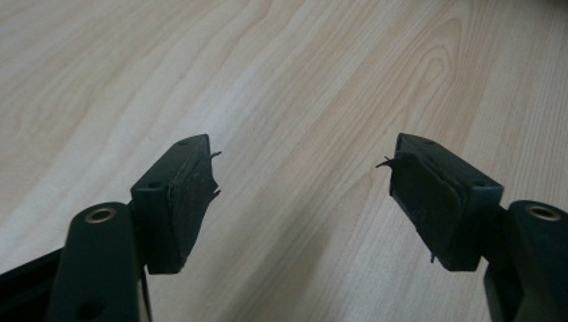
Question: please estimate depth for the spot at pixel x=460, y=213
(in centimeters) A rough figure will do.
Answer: Approximately 7 centimeters

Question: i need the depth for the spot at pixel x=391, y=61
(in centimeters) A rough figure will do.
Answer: Approximately 19 centimeters

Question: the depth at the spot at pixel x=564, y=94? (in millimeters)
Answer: Approximately 196 millimeters

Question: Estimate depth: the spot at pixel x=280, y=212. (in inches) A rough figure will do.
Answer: Approximately 5 inches

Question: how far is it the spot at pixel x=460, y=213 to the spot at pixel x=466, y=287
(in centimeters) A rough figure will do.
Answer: Approximately 8 centimeters

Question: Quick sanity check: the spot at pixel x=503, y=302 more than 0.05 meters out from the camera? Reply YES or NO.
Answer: YES

